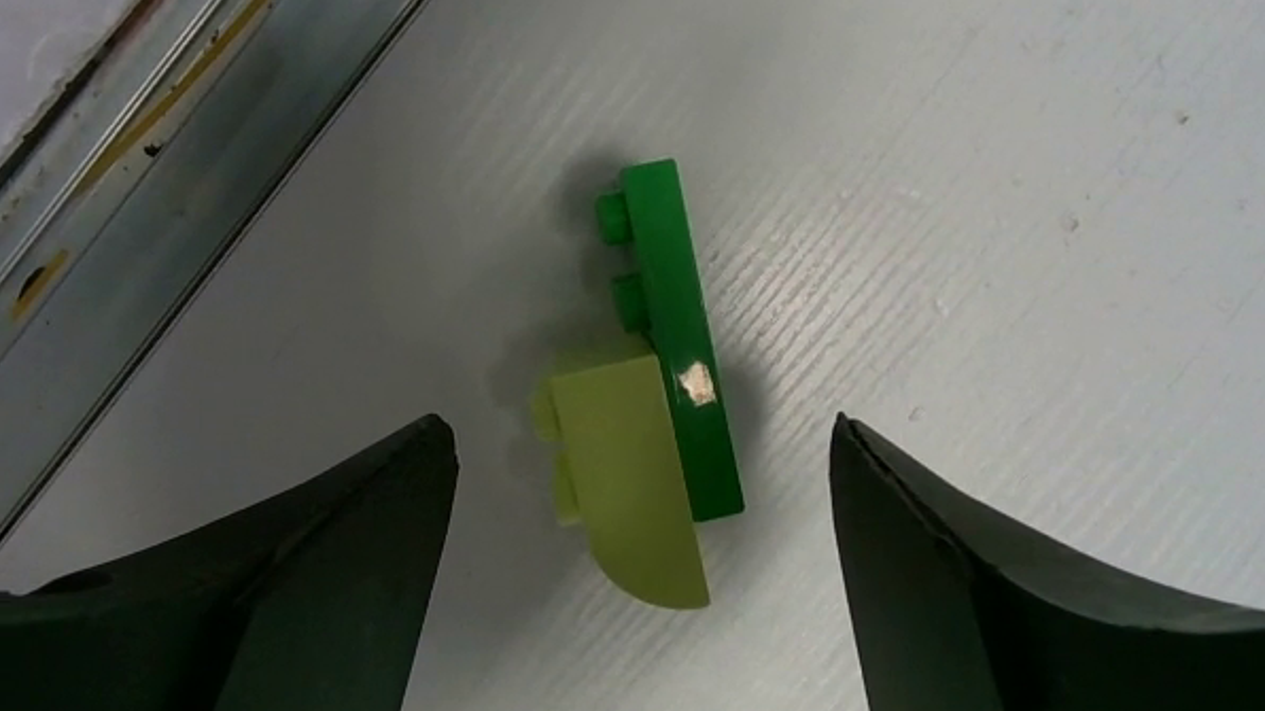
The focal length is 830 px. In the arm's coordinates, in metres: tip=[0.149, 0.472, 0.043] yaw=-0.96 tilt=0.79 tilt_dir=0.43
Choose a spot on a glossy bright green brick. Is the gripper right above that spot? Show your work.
Glossy bright green brick: at (659, 300)
Where the gripper would land: (640, 436)
Offset right in the image ≈ 0.003 m
Offset up in the image ≈ 0.025 m
Image right, in the arm's axes = (cos(yaw), sin(yaw)) = (cos(-0.96), sin(-0.96)) = (0.574, -0.819)
Image up, in the arm's axes = (-sin(yaw), cos(yaw)) = (0.819, 0.574)
Move = offset right × image right + offset up × image up = 0.003 × (0.574, -0.819) + 0.025 × (0.819, 0.574) = (0.022, 0.012) m
New position = tip + move = (0.149, 0.472) + (0.022, 0.012) = (0.171, 0.484) m
Distance to move = √(0.022² + 0.012²) = 0.025 m
Lined up (within 0.02 m)? 0.025 ≥ 0.02, so no
